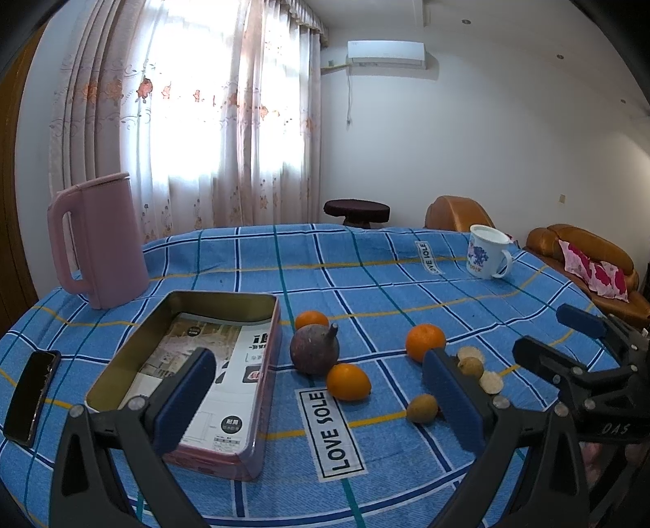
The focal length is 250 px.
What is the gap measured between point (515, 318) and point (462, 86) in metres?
2.70

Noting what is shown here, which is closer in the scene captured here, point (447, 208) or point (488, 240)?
point (488, 240)

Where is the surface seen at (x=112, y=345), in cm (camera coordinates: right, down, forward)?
(-27.4, 10.0, 22.2)

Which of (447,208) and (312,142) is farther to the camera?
(312,142)

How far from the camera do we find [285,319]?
31.8 centimetres

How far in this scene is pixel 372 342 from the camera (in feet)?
0.92

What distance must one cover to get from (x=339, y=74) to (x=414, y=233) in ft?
8.45

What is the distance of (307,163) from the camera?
2.28 meters

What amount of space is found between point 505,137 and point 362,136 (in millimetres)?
1562

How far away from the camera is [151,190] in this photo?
86.9 cm

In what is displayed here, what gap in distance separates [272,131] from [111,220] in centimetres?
172.2

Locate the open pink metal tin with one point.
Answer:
[227, 448]

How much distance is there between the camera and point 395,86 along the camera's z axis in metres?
2.05

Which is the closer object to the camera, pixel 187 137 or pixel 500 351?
pixel 500 351

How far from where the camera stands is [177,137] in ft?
3.12

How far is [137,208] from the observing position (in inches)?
32.47

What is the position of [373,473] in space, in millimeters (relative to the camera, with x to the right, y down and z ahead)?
(38, 154, 134)

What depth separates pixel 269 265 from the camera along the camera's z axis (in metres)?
0.46
